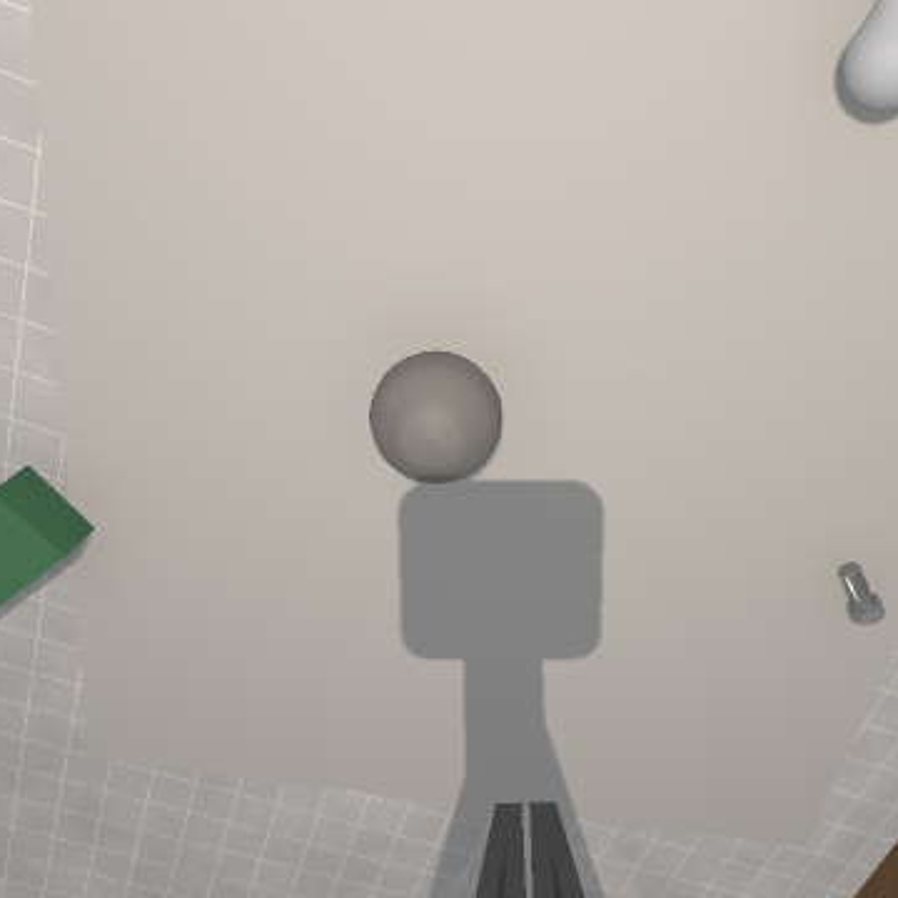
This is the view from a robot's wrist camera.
Fingertips to the bulb near column 891, row 56: how far, in centimetres? Reply in plain English.
Answer: That's about 29.1 centimetres.
How far would the fingers have to move in a straight line to touch the surface at column 757, row 550, in centimetres? Reply in plain English.
Answer: Distance is 32.1 centimetres.
Tell me which is closer to the gripper: the ball near column 435, row 417 or the block near column 1, row 545. Reply in plain English.
Answer: The ball is the closer one.
distance left right from fingers to the surface at column 739, row 515, in centimetres? Reply in plain English.
Answer: For the surface at column 739, row 515: 11.2 centimetres to the right.
Where does the bolt near column 861, row 597 sit laterally compared with the fingertips, in centimetres? Reply in plain English.
Answer: 17.3 centimetres to the right to line up with the bolt near column 861, row 597.
Is the surface at column 879, row 333 to the gripper's left or to its right? Reply in plain English.
Answer: Right, no doubt.
How far forward of the tool tip is the bolt near column 861, row 597, along the tool axis, in centimetres? Reply in plain English.
Answer: Around 26.3 centimetres forward.
